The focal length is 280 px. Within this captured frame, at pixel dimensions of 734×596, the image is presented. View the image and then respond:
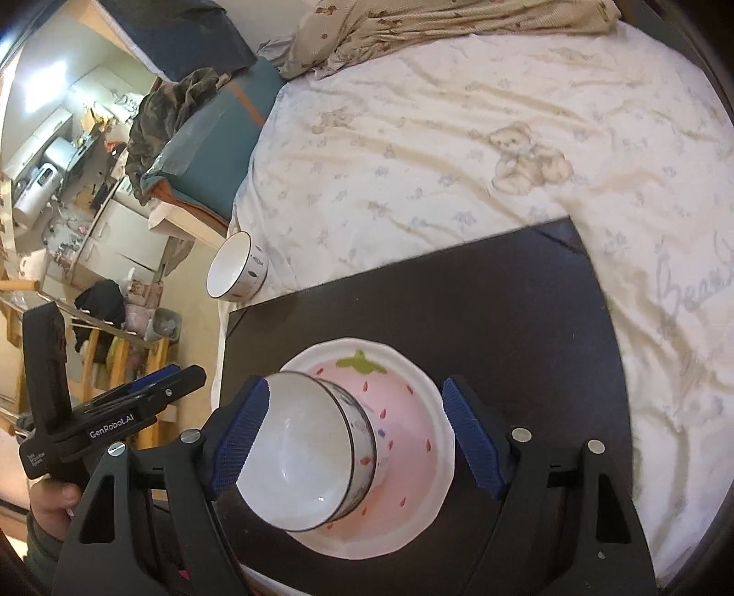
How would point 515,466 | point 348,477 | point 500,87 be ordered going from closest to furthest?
point 515,466
point 348,477
point 500,87

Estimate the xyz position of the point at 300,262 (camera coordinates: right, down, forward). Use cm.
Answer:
(-7.7, -6.1, 38.8)

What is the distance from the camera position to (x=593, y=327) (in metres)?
0.18

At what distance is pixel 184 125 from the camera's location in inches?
18.13

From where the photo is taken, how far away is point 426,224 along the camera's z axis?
311 mm

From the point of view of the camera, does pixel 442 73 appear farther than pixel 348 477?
Yes

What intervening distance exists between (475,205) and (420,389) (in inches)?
8.44

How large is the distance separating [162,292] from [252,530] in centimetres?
224.8

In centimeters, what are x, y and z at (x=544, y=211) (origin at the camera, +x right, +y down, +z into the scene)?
(20.0, -10.0, 23.8)

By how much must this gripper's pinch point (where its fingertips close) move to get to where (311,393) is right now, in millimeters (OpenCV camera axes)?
(-29, 18, 39)

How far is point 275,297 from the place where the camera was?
0.39m

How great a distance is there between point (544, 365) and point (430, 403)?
4.10 inches

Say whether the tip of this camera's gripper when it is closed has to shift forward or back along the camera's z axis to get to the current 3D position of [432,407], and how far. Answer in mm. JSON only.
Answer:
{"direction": "forward", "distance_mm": 64}

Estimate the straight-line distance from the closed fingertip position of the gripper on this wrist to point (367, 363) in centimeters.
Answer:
11.4

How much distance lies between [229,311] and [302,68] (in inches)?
40.69

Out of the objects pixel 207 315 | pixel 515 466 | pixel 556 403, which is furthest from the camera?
pixel 207 315

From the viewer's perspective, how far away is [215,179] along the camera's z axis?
51.4cm

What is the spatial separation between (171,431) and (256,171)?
142.3 cm

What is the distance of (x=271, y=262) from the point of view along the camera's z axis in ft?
1.36

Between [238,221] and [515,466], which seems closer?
[515,466]

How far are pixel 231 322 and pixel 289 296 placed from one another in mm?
123

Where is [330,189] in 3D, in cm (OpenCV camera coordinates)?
(-3.9, -18.4, 42.3)

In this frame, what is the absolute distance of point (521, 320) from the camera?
0.718ft

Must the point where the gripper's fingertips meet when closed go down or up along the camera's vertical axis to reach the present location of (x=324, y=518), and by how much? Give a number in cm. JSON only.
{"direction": "down", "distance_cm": 8.7}

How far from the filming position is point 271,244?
0.43 m

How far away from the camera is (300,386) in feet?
0.57

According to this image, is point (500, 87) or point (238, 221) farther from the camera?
point (238, 221)
